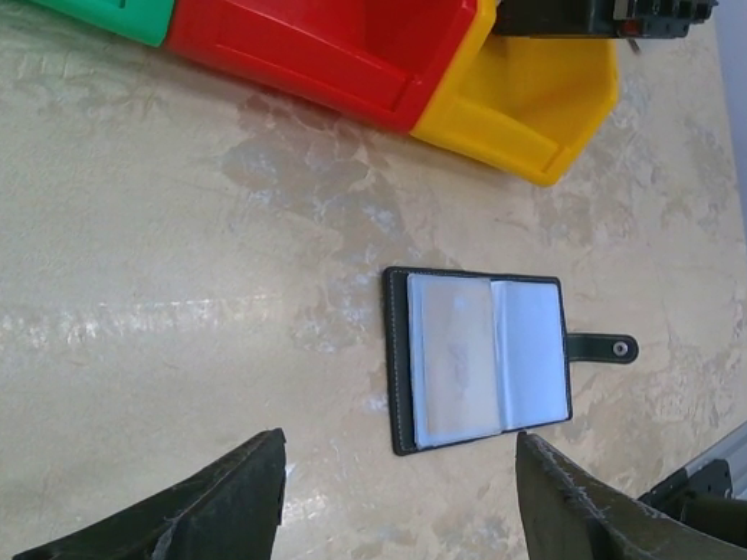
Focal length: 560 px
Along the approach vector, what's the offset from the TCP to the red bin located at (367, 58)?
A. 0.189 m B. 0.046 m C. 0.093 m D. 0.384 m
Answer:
A. 0.189 m
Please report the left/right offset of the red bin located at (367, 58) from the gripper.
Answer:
left by 0.019 m
